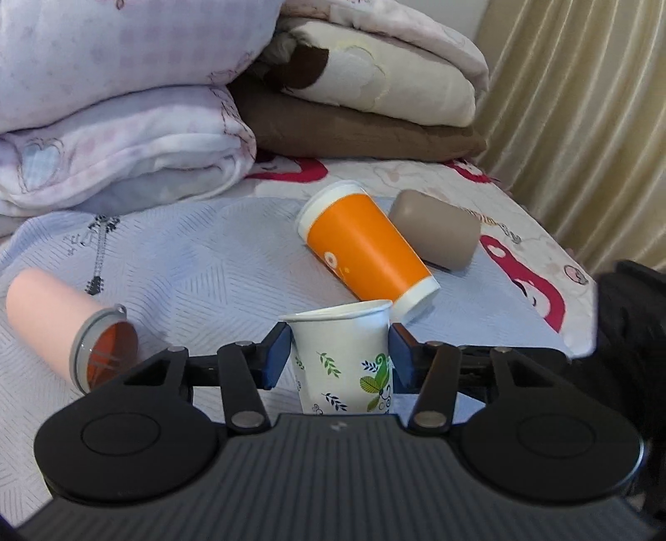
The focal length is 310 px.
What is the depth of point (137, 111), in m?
0.255
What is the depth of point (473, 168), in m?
0.795
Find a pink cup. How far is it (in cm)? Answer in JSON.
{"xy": [86, 341], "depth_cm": 12.7}
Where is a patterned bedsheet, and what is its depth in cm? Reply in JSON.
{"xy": [542, 271], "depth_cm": 52.2}
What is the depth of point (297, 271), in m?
0.303
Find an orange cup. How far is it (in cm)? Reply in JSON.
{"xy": [341, 224], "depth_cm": 27.9}
